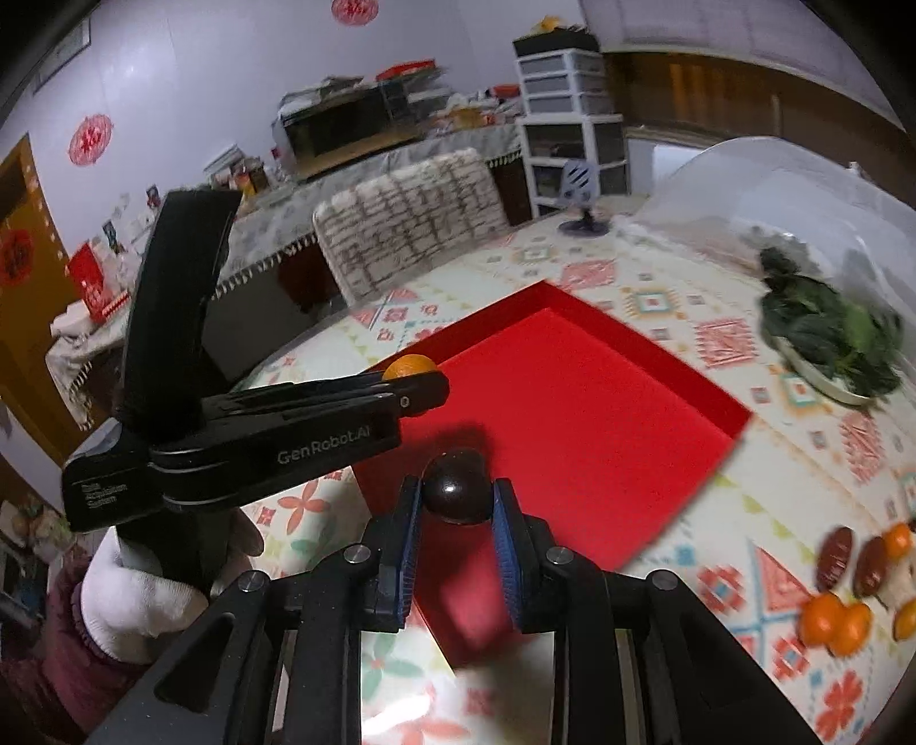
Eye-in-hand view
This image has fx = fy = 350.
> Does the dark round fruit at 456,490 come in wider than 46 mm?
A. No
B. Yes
A
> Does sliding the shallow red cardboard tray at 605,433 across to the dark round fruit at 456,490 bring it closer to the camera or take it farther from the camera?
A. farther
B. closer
B
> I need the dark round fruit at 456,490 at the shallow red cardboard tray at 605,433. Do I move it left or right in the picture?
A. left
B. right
B
